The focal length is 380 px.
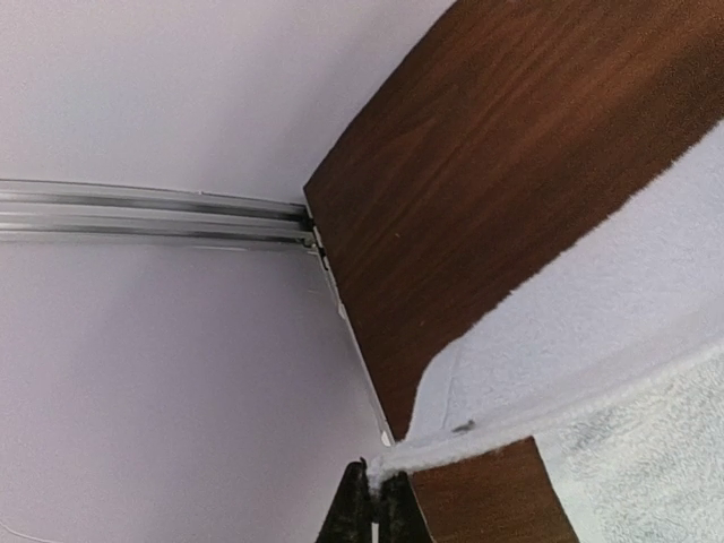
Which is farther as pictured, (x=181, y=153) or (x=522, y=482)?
(x=181, y=153)

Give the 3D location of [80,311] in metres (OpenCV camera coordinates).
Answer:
(-0.187, 0.018, 0.195)

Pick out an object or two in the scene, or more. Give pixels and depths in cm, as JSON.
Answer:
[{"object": "table", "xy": [509, 147], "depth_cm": 16.2}, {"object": "light blue towel", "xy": [634, 328], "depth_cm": 12.2}]

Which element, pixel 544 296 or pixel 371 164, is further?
pixel 371 164

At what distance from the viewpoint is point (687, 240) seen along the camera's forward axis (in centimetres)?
10.7

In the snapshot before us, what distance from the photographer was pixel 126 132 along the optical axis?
7.58 inches

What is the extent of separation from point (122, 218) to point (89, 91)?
3.64 inches

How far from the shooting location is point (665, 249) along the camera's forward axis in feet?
0.371

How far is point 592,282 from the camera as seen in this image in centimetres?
13.5

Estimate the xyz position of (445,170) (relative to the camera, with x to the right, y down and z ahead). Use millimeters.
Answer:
(38, -59, 190)

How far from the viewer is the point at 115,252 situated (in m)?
0.229

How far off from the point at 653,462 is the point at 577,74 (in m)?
0.170

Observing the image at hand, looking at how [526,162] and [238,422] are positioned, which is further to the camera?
[238,422]

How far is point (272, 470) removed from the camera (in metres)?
0.226

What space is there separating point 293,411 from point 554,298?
19.4cm

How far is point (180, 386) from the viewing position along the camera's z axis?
0.714 ft

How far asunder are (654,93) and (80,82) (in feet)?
0.918

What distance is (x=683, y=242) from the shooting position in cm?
10.8
